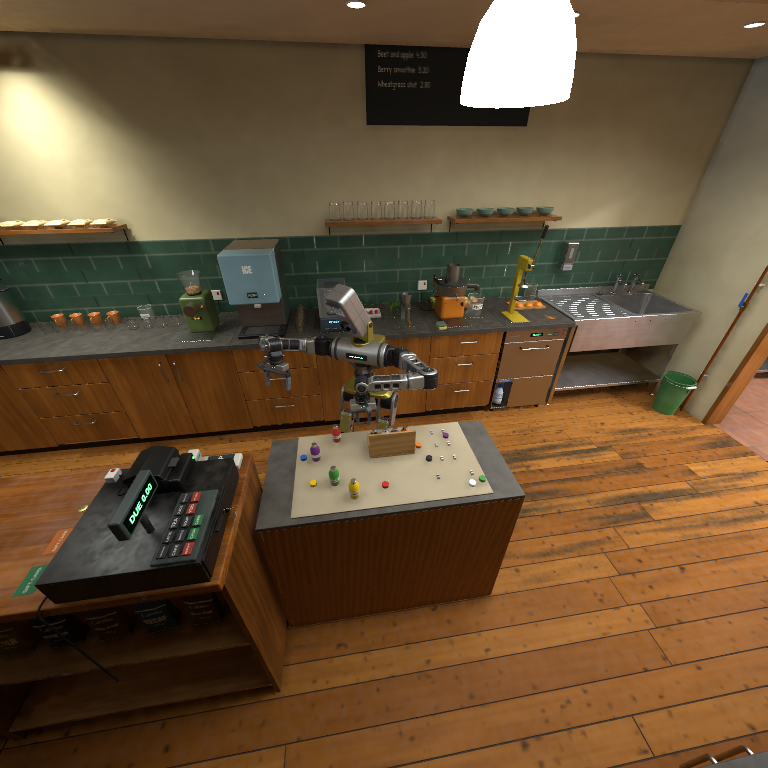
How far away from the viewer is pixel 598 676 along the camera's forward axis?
1.558m

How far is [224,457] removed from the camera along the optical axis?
1318 mm

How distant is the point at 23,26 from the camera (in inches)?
72.61

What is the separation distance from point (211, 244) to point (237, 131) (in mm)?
799

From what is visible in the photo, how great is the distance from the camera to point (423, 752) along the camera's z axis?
1359 millimetres

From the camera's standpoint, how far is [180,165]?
7.696 ft

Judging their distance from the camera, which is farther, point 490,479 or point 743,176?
point 743,176

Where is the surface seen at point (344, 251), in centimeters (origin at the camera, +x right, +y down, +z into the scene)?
(-33.0, -110.6, 280.8)

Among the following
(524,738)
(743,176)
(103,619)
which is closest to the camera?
(103,619)

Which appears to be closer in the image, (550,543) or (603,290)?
(550,543)

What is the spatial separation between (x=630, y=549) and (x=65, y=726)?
2.969 m

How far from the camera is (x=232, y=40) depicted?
6.736 feet

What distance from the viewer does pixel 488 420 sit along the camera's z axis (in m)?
3.101

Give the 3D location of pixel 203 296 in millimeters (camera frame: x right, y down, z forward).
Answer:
(-1319, -640, 2457)

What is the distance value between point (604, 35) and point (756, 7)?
66.8 cm

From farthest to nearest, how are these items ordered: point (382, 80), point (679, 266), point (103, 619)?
point (679, 266) → point (382, 80) → point (103, 619)

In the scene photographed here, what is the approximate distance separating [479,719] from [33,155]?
407.1cm

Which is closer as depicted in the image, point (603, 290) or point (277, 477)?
point (277, 477)

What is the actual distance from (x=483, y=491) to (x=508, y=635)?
2.960 feet

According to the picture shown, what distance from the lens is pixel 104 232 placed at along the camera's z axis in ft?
7.640

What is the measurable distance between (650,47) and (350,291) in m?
2.740

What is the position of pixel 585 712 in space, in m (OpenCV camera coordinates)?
(0.873, 1.423, 1.456)

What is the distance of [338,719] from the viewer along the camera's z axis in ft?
4.727
